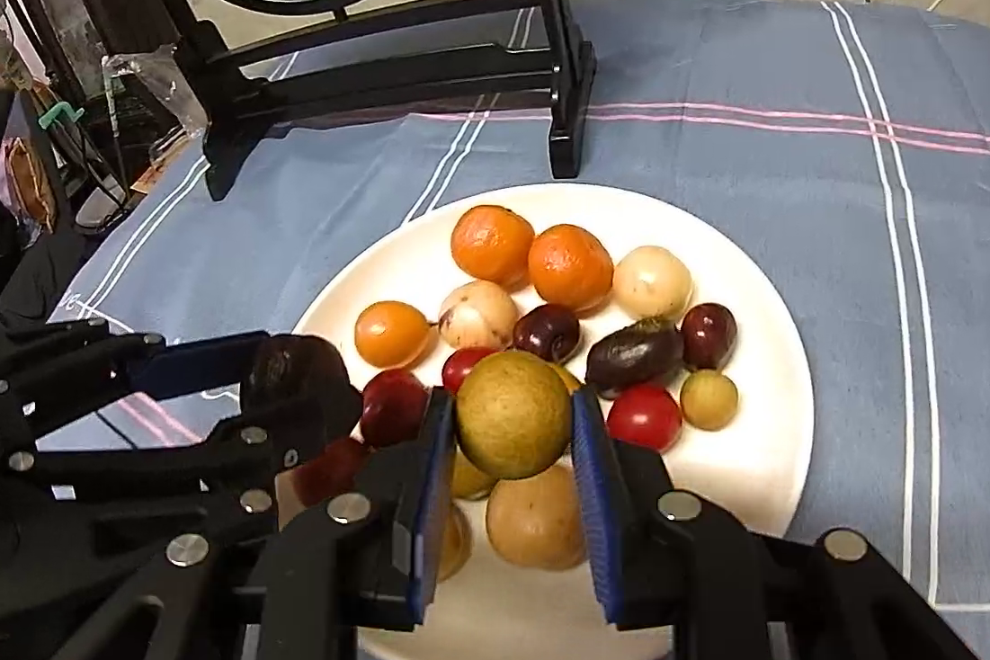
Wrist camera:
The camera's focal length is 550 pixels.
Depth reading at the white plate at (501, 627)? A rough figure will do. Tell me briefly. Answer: Close to 19cm.
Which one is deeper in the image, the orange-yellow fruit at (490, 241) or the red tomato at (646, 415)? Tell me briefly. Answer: The orange-yellow fruit.
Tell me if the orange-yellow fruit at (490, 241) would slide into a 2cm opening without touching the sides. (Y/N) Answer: N
